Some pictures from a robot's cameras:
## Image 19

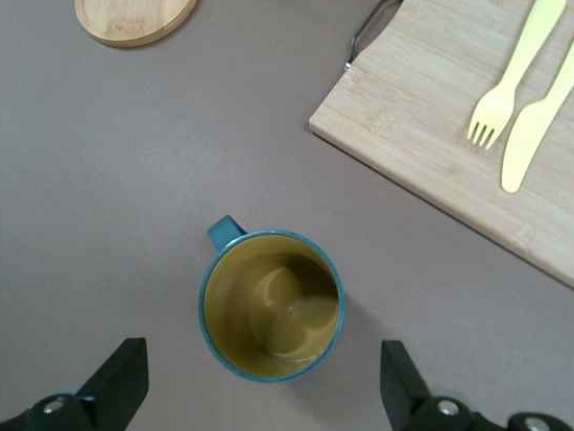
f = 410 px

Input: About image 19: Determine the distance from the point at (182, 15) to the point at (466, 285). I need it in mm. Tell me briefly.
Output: The point at (182, 15) and the point at (466, 285) sit about 363 mm from each other.
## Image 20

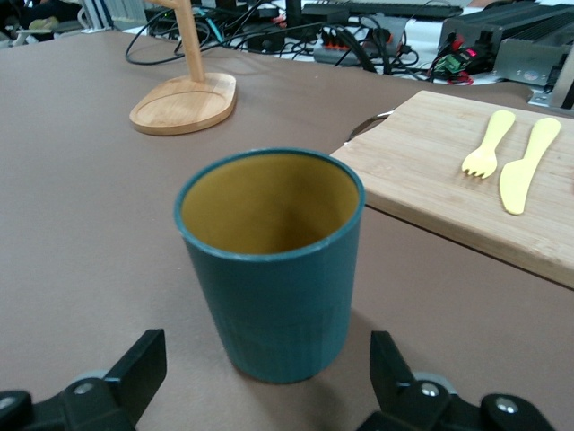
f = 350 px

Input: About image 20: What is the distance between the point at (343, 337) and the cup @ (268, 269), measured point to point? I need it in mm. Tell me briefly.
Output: Between the point at (343, 337) and the cup @ (268, 269), the distance is 88 mm.
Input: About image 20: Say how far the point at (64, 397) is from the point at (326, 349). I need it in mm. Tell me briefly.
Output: Straight-line distance, the point at (64, 397) to the point at (326, 349): 112 mm.
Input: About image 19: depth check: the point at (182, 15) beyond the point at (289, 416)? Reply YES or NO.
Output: YES
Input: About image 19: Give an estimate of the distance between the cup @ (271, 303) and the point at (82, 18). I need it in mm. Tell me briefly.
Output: The Euclidean distance from the cup @ (271, 303) to the point at (82, 18) measures 355 mm.
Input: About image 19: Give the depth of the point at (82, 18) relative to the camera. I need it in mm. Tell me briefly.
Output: Along the camera's viewing axis, the point at (82, 18) is 417 mm out.
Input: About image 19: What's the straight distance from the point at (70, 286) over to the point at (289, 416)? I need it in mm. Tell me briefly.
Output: The distance from the point at (70, 286) to the point at (289, 416) is 213 mm.
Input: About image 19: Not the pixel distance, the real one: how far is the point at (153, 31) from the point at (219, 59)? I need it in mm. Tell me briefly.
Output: The point at (219, 59) lies at a distance from the point at (153, 31) of about 75 mm.
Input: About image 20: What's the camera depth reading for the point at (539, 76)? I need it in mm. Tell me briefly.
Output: The point at (539, 76) appears at a camera distance of 497 mm.
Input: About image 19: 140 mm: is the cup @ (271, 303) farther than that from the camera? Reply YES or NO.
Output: YES
